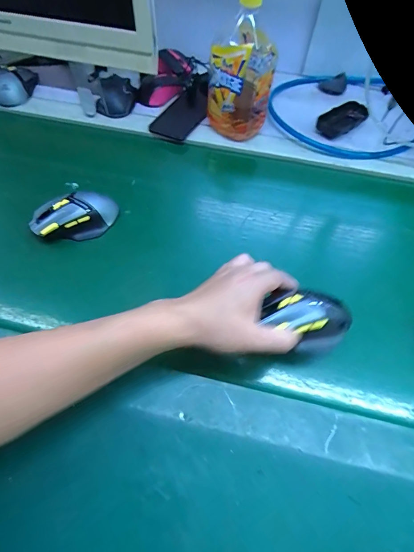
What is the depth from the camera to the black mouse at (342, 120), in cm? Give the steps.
Edge pixels: (317, 132), (365, 106)
Physical size parallel to the image plane: about 10.1 cm
Apparent size = sqrt((365 - 317)^2 + (132 - 106)^2) = 55 px
Focal length: about 320 px
Distance from the camera = focal length * physical size / apparent size = 320 * 10.1 / 55 = 58.8 cm
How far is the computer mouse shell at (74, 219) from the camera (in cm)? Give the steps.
Edge pixels: (32, 216), (118, 216)
Physical size parallel to the image plane: about 12.3 cm
Apparent size = 118 - 32 = 86 px
Distance from the camera = focal length * physical size / apparent size = 320 * 12.3 / 86 = 45.8 cm
